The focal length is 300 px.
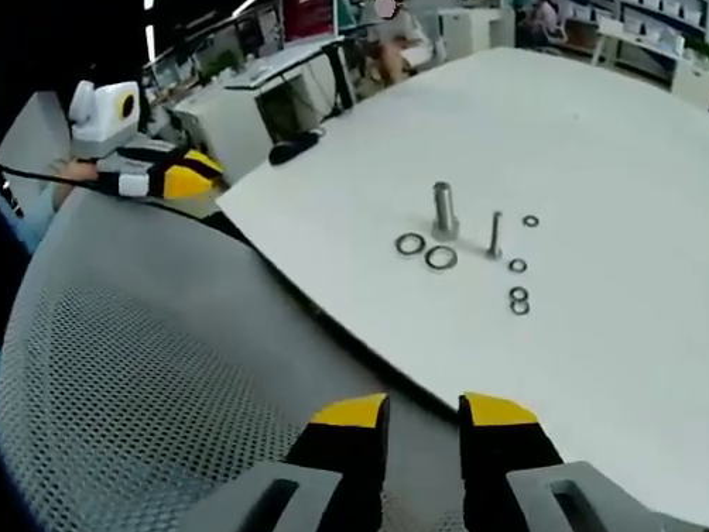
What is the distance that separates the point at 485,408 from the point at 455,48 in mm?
3805

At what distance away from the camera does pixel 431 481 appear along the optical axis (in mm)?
185

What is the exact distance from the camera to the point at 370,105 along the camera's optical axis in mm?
655

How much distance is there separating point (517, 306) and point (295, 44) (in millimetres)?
947

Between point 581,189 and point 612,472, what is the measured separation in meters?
0.346

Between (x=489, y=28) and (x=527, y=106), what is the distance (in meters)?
3.524

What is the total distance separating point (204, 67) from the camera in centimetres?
341.0

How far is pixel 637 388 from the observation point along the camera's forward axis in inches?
6.04

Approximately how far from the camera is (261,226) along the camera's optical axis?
0.453 meters

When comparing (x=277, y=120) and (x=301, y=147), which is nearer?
(x=301, y=147)

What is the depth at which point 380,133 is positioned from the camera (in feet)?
1.758

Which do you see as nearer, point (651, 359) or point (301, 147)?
point (651, 359)

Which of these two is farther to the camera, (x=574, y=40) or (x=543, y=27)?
(x=574, y=40)

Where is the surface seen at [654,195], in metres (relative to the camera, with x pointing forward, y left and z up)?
(0.255, -0.422, 0.105)

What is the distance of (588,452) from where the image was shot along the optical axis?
146mm

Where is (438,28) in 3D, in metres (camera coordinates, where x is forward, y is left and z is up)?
(2.636, -0.849, 2.851)

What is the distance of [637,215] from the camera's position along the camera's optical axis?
0.823 feet

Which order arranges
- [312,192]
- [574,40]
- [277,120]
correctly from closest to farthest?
[312,192], [277,120], [574,40]

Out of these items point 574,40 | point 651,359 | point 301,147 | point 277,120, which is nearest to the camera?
point 651,359

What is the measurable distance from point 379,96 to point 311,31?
0.293 meters

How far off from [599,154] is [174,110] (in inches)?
161.19

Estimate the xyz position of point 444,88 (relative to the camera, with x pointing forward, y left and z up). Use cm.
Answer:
(62.7, -20.6, 44.8)

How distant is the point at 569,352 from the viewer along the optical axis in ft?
0.665
